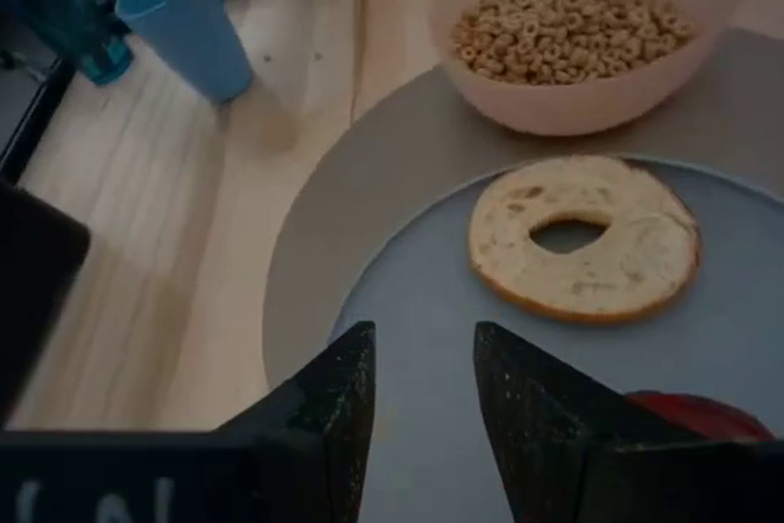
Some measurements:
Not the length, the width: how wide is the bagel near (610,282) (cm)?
11.1 cm.

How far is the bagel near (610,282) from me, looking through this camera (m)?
0.226 m.

